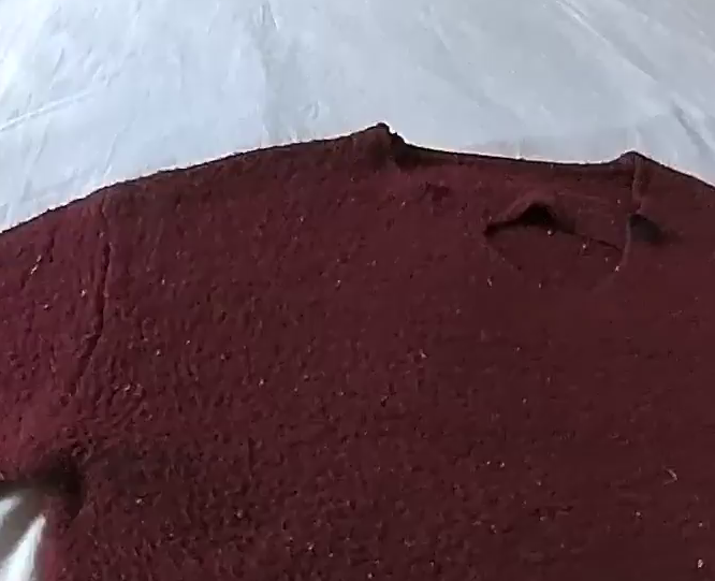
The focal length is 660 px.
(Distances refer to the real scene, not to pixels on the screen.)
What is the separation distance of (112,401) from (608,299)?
259 mm

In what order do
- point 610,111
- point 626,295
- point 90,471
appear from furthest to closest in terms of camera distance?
point 610,111 → point 626,295 → point 90,471

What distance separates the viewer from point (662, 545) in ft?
0.85

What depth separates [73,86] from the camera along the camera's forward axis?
1.435 ft

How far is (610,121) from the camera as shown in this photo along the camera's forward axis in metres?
0.47

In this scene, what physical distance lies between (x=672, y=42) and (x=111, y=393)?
629 millimetres

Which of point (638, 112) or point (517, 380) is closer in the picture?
point (517, 380)

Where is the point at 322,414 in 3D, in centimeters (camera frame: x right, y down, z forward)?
(-1.5, 5.3, 28.2)

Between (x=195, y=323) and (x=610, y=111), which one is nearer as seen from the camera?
(x=195, y=323)

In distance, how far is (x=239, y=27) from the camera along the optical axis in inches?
19.79

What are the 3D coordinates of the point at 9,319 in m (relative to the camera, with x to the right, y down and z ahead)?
(-0.171, 0.008, 0.296)

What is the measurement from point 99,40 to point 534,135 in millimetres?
338

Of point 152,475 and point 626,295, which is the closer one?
point 152,475

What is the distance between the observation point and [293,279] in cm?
32.9

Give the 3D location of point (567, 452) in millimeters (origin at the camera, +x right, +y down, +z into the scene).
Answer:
(96, 69, 282)

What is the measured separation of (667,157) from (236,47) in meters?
0.33

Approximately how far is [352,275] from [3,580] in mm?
217

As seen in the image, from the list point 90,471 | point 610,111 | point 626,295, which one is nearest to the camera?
point 90,471

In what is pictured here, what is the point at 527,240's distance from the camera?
366mm

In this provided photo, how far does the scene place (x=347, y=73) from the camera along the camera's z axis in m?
0.47

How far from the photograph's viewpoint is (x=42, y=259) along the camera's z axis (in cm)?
32.1

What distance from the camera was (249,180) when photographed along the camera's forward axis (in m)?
0.37

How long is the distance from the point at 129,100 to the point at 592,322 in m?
0.33
